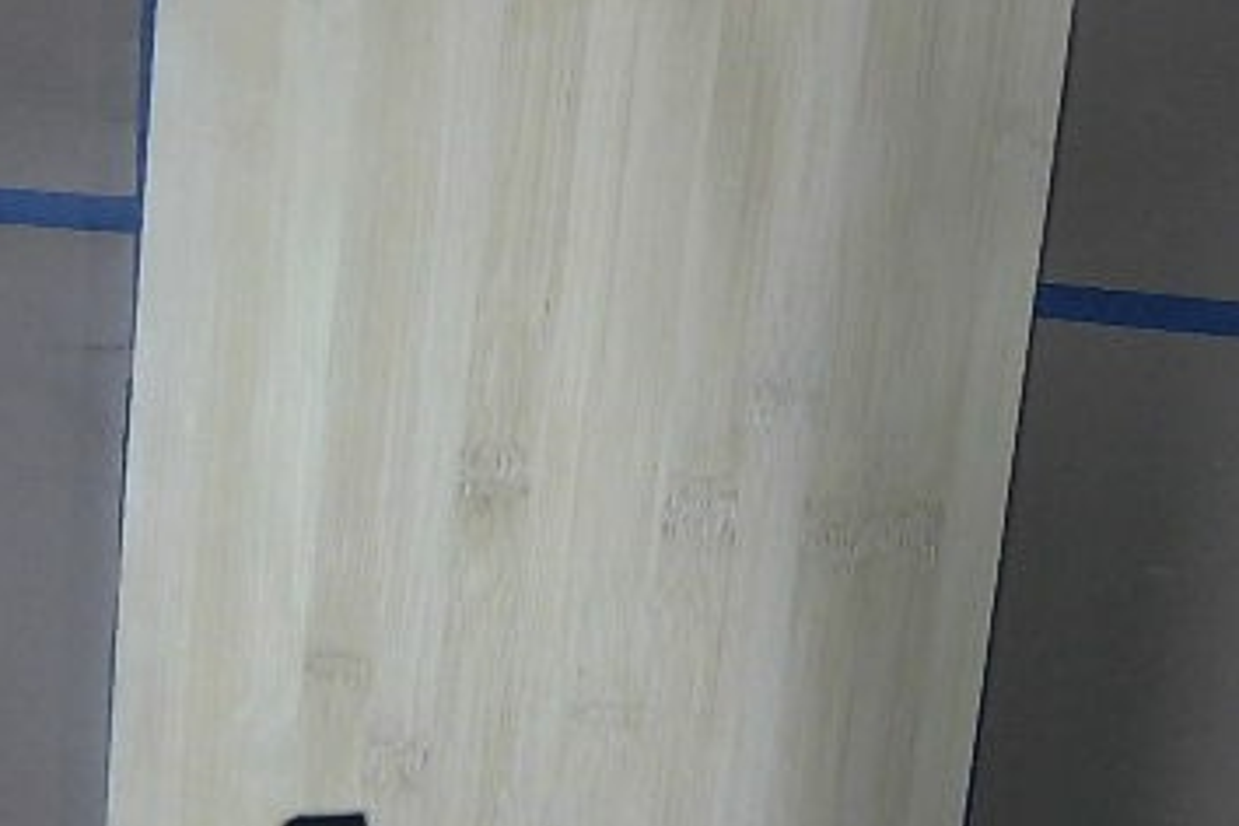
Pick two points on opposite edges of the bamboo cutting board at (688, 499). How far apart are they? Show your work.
Physical span ≈ 24.3 cm
Opposite edges: (132, 437), (998, 535)
Span in pixels = √((998 − 132)² + (535 − 437)²) = 872 px
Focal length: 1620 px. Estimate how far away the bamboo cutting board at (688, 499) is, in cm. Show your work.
Distance from the camera = focal length × physical span / span in pixels = 1620 × 24.3 / 872 = 45.1 cm
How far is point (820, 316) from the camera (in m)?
0.445
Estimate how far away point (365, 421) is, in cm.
45.0
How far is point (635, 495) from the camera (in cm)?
45.2
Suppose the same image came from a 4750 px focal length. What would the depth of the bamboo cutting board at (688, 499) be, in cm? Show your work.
Distance from the camera = focal length × physical span / span in pixels = 4750 × 24.3 / 872 = 132.4 cm
